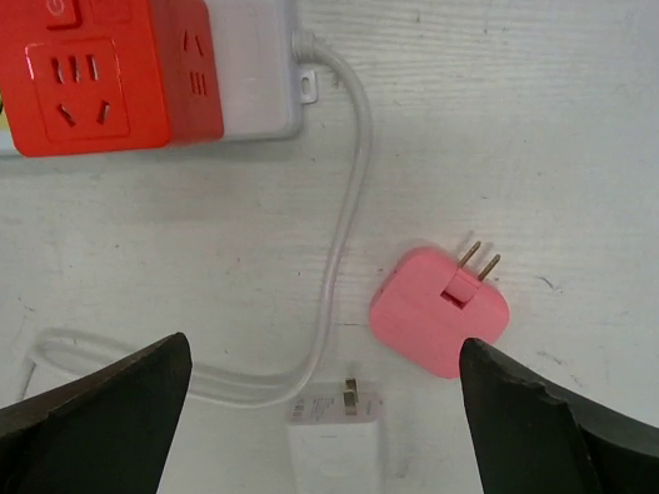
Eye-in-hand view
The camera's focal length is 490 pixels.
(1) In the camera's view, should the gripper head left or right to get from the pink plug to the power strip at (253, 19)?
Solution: left
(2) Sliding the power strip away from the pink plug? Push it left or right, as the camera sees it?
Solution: left
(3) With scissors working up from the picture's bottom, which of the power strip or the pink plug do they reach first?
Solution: the pink plug
